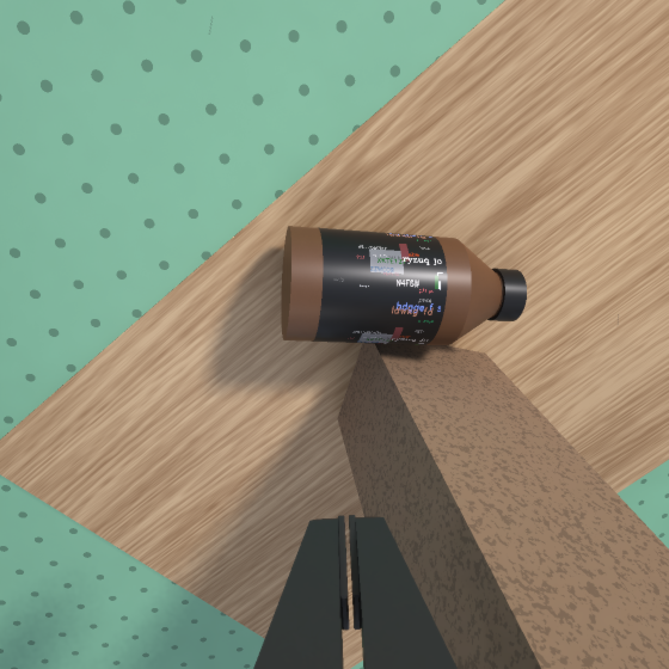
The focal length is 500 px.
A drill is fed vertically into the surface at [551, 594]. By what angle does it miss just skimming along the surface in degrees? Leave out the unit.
0
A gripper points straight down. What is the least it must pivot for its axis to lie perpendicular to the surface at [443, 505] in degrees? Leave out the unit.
90
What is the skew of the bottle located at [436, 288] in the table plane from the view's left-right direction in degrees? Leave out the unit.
6
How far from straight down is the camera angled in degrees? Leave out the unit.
26
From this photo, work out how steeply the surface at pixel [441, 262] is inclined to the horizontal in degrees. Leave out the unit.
49
